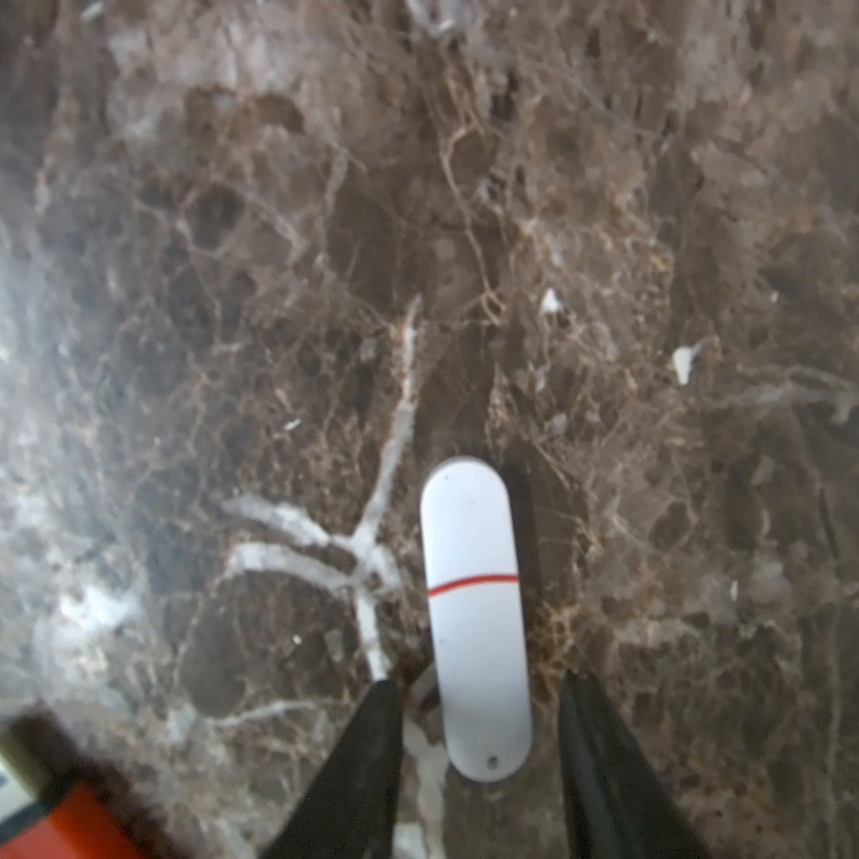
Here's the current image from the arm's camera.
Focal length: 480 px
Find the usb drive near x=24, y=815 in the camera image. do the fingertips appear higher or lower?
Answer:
Higher
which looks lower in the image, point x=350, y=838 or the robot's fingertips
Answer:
Point x=350, y=838
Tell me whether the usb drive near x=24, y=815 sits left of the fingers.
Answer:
Yes
